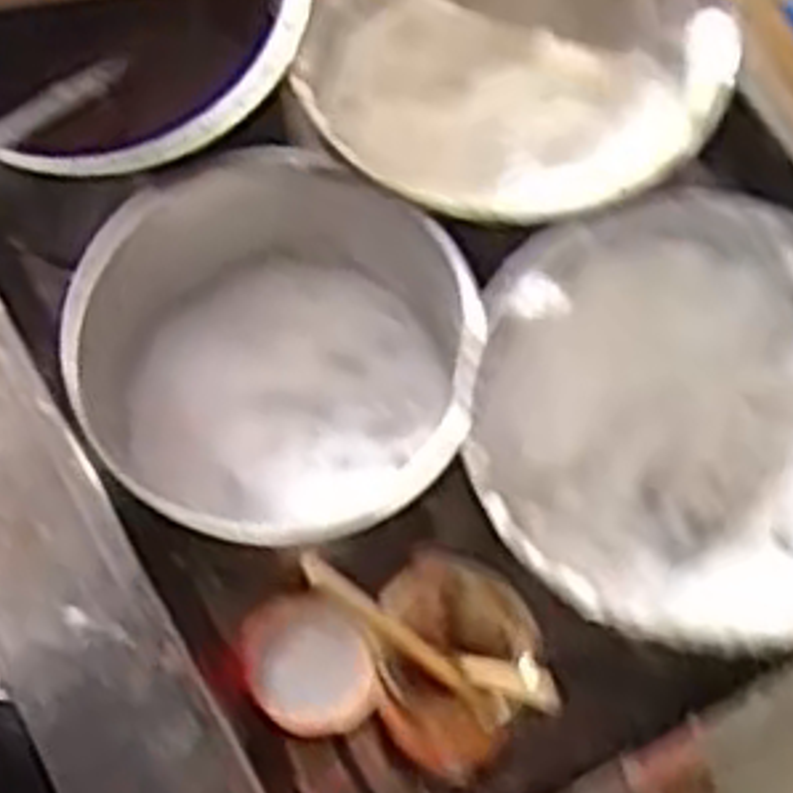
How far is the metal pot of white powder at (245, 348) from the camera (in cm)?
75.9
